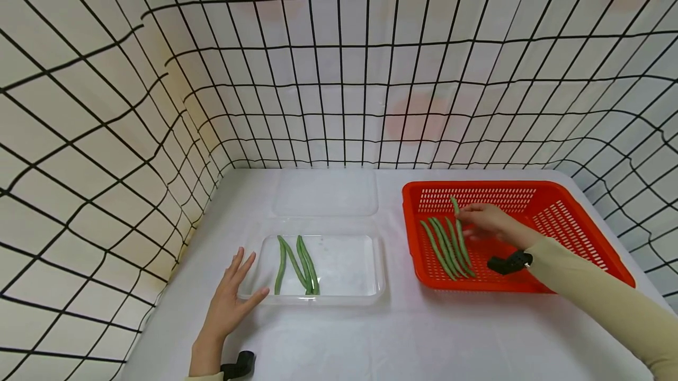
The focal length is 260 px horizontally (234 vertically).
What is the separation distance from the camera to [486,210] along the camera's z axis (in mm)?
481

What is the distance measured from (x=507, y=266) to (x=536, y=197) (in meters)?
0.271

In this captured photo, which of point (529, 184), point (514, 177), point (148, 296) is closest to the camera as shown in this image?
point (148, 296)

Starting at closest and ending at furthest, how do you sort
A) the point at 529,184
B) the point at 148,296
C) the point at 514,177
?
the point at 148,296
the point at 529,184
the point at 514,177

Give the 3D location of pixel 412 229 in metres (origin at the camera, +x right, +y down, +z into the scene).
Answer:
(0.156, 0.083, 0.507)

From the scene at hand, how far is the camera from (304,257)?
583 millimetres

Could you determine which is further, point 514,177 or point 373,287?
point 514,177

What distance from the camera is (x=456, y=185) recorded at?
60.2 cm

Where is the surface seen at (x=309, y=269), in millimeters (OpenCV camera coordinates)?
(-52, 189, 559)

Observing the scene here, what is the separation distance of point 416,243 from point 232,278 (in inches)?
13.91

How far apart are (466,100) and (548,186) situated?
0.907 feet

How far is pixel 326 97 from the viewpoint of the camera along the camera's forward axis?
0.614 m

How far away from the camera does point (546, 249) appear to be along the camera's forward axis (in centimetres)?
36.8

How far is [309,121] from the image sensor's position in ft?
2.199

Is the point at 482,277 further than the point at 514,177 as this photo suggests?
No

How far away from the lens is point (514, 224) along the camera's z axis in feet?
1.428

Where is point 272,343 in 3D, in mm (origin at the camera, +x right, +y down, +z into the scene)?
(-112, 313, 474)

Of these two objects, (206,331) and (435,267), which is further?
(435,267)

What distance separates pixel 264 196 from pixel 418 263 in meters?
0.460

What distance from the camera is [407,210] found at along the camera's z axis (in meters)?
0.541

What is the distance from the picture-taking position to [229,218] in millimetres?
681

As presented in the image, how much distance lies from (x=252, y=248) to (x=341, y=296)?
0.239 meters

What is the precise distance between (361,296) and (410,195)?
0.849 ft
